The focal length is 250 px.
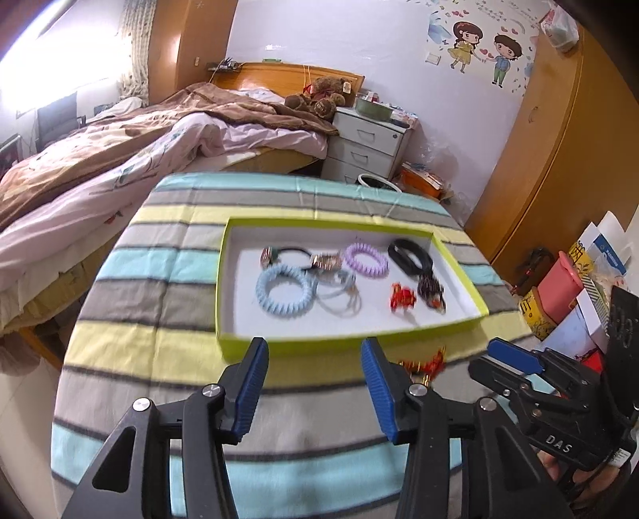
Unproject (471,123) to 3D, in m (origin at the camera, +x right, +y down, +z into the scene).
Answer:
(1.022, -1.027, 1.134)

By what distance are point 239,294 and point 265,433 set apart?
0.127 m

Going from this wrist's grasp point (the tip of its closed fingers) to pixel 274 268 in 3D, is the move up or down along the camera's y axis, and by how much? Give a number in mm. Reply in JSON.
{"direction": "up", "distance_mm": 46}

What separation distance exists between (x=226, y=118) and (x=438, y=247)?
36.20 inches

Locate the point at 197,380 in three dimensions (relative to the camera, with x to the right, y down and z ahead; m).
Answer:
(-0.090, 0.076, 0.158)

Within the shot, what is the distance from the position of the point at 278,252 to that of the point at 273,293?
2.28 inches

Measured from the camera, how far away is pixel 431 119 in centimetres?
124.9

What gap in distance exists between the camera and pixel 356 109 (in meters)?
1.099

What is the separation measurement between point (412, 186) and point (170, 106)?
6.261 ft

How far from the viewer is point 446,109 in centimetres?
116.1

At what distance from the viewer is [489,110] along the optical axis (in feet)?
3.315

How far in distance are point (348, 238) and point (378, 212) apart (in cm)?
13.1

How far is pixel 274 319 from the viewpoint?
0.692 feet

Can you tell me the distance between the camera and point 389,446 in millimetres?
151

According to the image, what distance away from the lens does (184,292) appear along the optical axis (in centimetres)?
20.8

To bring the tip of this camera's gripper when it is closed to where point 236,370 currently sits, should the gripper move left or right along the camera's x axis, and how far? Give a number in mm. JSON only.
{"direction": "left", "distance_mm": 32}

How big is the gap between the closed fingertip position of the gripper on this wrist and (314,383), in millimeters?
68

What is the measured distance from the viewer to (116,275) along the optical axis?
19.6cm

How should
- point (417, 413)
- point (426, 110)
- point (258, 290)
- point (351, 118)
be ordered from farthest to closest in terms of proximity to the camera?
point (426, 110)
point (351, 118)
point (258, 290)
point (417, 413)

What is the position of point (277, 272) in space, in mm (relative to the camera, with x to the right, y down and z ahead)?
(-39, -7, 241)

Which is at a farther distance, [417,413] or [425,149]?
[425,149]

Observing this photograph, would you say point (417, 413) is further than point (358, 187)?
No

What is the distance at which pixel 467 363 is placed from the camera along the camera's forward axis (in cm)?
21.8

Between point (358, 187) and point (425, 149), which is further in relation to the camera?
point (425, 149)

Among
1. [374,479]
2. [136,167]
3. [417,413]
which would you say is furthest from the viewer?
[136,167]

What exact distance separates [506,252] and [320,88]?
1.385m

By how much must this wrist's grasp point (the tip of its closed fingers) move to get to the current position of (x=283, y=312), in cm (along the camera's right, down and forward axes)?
(-2.9, -0.6, 8.5)
